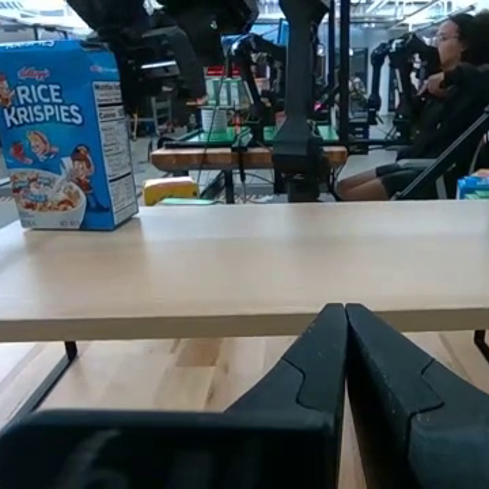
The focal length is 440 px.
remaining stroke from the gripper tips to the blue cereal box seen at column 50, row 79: 20.4 cm
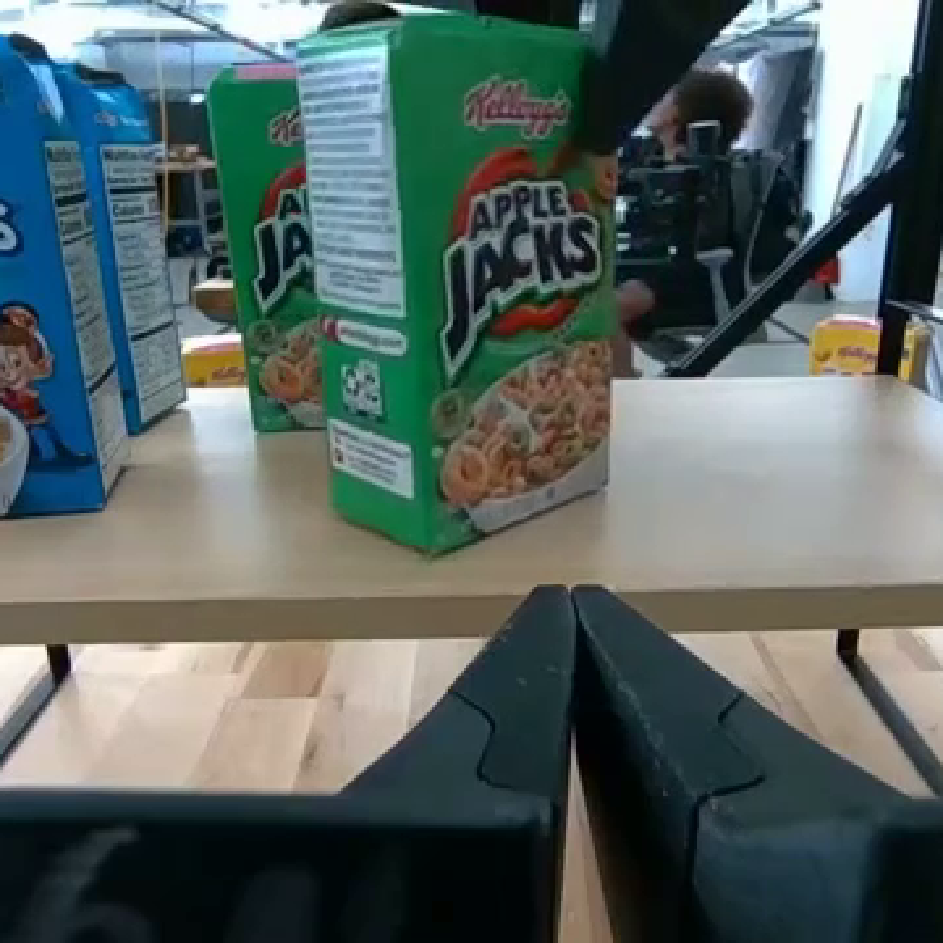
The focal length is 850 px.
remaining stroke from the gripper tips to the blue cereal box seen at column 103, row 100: 20.9 cm
